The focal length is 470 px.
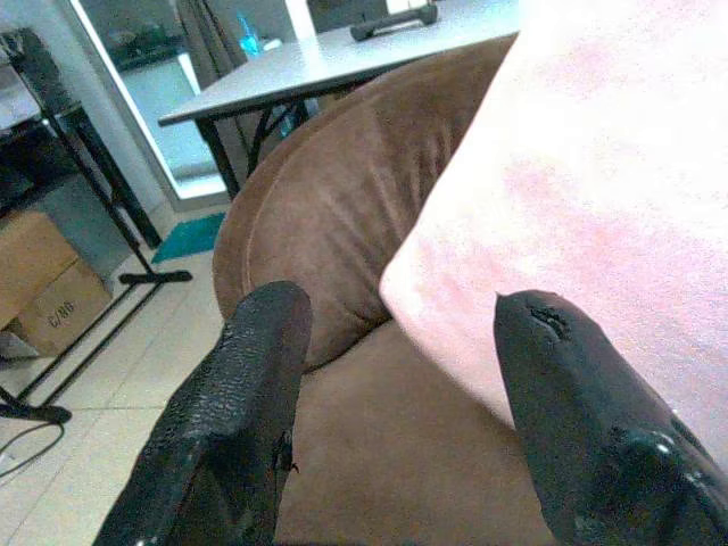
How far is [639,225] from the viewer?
195mm

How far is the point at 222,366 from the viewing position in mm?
68

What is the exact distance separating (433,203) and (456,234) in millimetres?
41

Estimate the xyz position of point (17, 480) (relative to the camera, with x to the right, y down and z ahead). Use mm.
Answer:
(-926, 549, 1221)

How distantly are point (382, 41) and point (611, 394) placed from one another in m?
1.05

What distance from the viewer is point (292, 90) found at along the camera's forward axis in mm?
849

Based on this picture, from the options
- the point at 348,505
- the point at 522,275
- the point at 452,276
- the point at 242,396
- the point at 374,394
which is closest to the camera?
the point at 242,396

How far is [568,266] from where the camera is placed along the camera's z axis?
224mm

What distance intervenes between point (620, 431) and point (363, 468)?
52.1 cm

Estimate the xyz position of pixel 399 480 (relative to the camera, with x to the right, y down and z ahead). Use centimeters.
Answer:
(3.5, 23.0, 51.1)

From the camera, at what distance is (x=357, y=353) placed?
724 millimetres

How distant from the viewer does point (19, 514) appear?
1.13 metres

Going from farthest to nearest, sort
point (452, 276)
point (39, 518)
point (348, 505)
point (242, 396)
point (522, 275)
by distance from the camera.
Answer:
point (39, 518), point (348, 505), point (452, 276), point (522, 275), point (242, 396)

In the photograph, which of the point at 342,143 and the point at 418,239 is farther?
the point at 342,143

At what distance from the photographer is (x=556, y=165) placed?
0.757ft

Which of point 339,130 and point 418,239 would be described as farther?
point 339,130

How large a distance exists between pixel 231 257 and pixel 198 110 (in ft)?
1.36

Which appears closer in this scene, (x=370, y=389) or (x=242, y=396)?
(x=242, y=396)

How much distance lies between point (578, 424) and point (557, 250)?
17.8 centimetres

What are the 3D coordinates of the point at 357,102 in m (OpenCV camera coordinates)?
(-0.017, -0.266, 0.725)

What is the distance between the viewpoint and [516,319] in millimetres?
87

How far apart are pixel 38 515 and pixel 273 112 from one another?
3.721ft

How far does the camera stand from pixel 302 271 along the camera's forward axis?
67.4 centimetres
